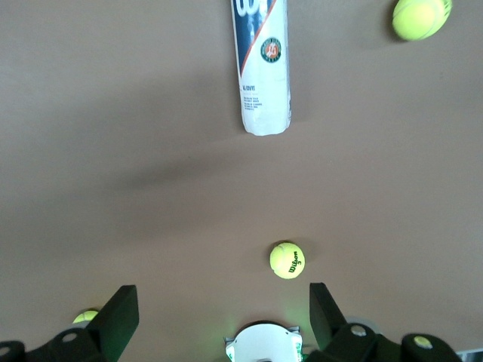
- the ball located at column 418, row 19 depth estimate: 15.0 inches
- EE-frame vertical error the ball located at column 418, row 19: up: 9.8 inches
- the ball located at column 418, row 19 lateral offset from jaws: right: 9.6 inches
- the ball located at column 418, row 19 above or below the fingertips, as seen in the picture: above
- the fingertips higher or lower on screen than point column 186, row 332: higher
